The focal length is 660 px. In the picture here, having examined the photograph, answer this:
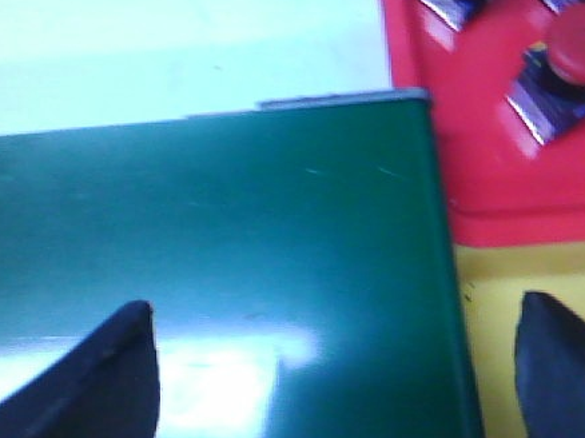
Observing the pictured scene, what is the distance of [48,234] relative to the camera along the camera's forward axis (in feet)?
0.948

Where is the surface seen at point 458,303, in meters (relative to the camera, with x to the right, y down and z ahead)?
(0.069, 0.035, 0.274)

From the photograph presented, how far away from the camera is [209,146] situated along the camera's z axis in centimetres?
29.3

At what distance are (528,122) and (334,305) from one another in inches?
6.28

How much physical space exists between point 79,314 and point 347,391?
0.114 meters

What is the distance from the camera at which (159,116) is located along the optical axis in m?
0.370

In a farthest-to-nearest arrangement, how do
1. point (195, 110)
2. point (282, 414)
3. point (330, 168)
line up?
point (195, 110), point (330, 168), point (282, 414)

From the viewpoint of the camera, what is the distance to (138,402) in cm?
10.4

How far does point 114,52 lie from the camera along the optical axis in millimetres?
384

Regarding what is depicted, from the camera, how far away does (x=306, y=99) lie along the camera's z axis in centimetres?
29.5

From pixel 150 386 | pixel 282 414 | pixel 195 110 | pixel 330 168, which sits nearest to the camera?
pixel 150 386

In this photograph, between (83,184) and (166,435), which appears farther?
(83,184)

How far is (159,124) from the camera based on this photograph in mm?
296

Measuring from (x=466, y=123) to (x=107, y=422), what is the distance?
30.4 cm

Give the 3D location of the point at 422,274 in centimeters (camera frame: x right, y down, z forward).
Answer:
(5.5, 2.3, 27.6)

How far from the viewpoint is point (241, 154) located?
0.292 m

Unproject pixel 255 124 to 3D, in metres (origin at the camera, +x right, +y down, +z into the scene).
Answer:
(-0.017, -0.042, 0.294)

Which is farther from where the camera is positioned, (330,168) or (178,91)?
(178,91)

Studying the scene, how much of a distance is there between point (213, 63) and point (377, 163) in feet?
0.461

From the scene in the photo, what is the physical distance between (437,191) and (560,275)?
0.100 m

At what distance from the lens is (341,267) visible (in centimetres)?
28.0

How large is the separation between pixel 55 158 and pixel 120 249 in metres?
0.051

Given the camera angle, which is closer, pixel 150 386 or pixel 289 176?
pixel 150 386
